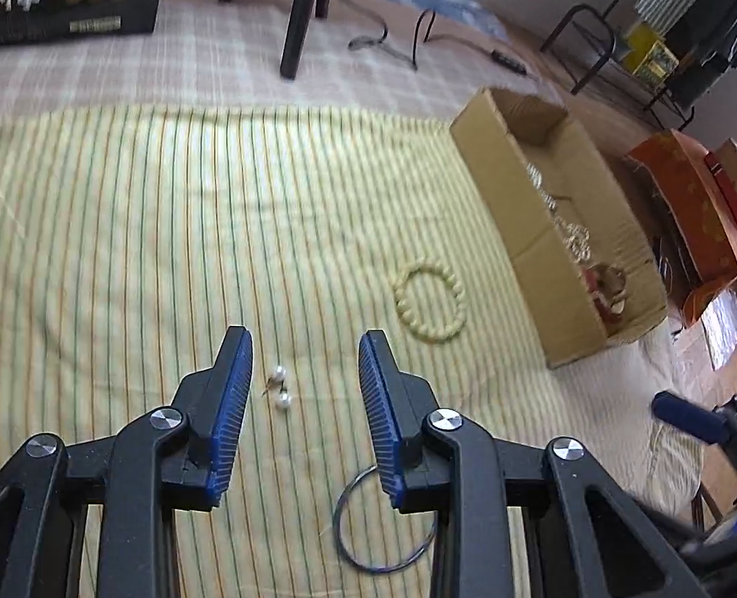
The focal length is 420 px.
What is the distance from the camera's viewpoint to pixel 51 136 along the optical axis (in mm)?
201

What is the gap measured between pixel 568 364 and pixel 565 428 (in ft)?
0.177

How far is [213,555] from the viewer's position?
173mm

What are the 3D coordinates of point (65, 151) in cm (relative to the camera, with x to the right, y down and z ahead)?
(-19.4, -9.0, 20.4)

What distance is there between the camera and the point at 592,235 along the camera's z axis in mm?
427

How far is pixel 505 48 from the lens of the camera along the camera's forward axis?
0.599 meters

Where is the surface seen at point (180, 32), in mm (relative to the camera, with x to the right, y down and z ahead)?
(-165, -239, 290)

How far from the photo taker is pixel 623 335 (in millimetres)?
361

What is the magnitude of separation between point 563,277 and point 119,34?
0.423 metres

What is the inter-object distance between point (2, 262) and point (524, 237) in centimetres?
37.2

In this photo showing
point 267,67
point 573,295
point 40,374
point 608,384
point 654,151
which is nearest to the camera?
point 40,374

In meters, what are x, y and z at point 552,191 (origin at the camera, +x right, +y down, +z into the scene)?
(0.211, -0.112, 0.425)

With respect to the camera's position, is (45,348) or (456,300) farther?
(456,300)

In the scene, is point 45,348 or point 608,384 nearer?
point 45,348

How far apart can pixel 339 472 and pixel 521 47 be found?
197.0 centimetres

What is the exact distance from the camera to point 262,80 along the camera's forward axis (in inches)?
12.12

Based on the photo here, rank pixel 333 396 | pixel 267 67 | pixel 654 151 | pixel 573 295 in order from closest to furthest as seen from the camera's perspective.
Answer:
pixel 333 396 < pixel 573 295 < pixel 267 67 < pixel 654 151

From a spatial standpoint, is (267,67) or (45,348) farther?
(267,67)

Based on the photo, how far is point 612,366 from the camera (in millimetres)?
368

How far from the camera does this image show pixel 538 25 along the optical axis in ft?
5.867

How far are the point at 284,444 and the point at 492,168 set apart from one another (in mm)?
278

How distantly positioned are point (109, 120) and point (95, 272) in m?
0.117

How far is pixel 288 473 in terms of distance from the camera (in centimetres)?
20.8
